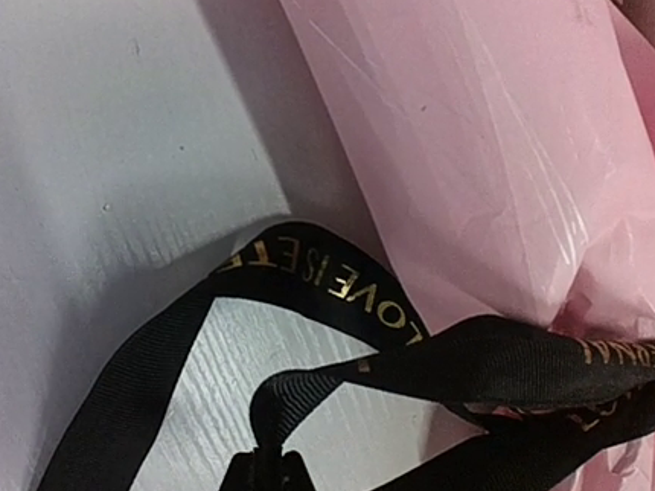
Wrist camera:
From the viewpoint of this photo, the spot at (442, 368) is 4 in away.
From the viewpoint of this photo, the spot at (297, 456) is 4 in away.
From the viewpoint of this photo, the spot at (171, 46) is 5 in away.
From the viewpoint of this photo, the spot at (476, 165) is 4 in away.
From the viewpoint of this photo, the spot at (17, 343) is 4 in away.
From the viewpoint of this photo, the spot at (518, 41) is 4 in away.
